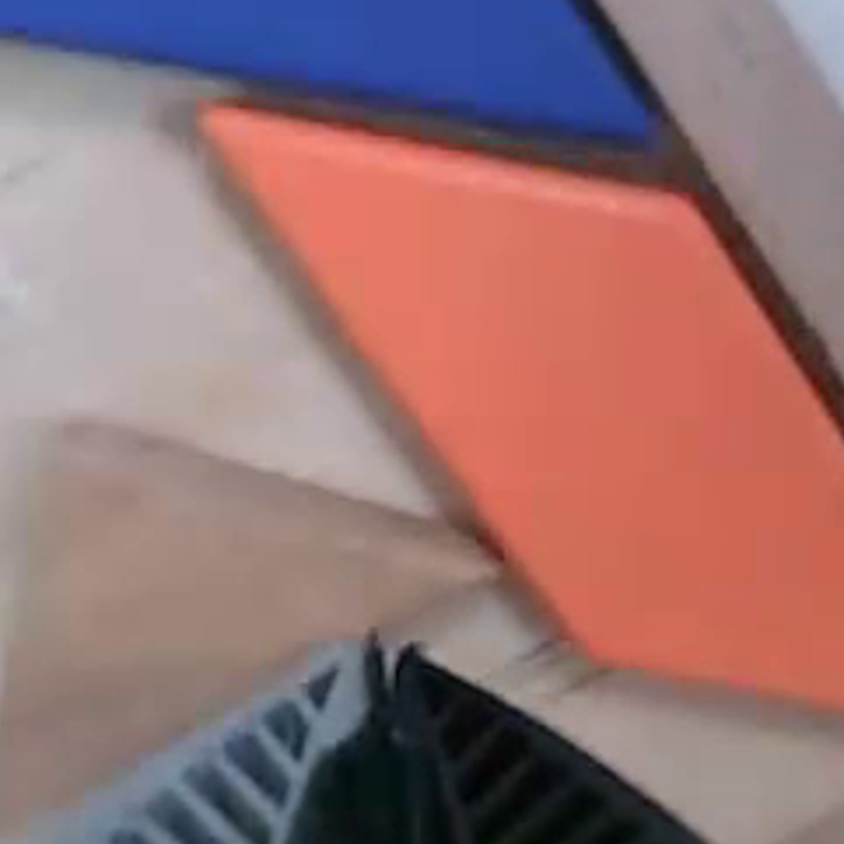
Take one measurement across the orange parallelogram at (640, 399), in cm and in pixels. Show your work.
True size ≈ 2.5 cm
Edges: (477, 520), (765, 309)
Apparent size = √((765 − 477)² + (520 − 309)²) = 357 px
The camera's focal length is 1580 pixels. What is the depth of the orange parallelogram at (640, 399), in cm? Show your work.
Depth = focal length × true size ÷ apparent size = 1580 × 2.5 ÷ 357 = 11.1 cm
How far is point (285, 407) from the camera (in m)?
0.118
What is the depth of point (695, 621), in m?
0.113
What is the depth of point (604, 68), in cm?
10.4
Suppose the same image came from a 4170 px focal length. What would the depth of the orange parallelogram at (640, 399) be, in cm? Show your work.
Depth = focal length × true size ÷ apparent size = 4170 × 2.5 ÷ 357 = 29.2 cm
